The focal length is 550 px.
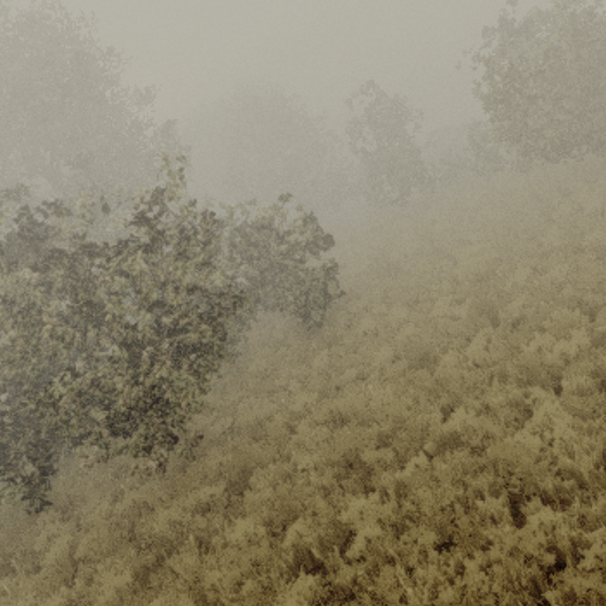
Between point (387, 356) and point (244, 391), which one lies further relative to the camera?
point (244, 391)

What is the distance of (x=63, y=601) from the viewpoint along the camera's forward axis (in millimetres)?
8356

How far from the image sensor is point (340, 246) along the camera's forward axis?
3000 cm

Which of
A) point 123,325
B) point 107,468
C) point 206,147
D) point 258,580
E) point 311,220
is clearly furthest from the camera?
point 206,147

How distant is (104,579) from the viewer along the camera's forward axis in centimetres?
859

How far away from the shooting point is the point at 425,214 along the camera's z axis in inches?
1077

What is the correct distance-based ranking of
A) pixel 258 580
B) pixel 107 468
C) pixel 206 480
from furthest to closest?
pixel 107 468
pixel 206 480
pixel 258 580

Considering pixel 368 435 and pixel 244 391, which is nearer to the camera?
pixel 368 435

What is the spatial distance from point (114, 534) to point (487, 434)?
627 cm

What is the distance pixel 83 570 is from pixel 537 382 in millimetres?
7792

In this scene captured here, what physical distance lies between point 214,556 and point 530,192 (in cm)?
1741

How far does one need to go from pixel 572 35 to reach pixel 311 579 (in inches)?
723

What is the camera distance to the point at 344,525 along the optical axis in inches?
299

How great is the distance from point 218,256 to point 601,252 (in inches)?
392

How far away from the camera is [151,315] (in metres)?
9.70

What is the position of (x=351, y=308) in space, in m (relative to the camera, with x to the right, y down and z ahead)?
(1.37, 0.05, 16.07)

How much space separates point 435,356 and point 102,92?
19.3 meters

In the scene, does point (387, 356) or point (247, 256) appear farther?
point (247, 256)

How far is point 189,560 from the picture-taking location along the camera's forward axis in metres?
7.38

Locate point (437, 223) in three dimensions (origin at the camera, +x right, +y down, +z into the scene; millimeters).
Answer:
(5426, -3328, 22289)

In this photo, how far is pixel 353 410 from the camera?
10.0 m

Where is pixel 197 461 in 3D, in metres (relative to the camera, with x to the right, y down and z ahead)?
(-2.18, 3.16, 11.85)
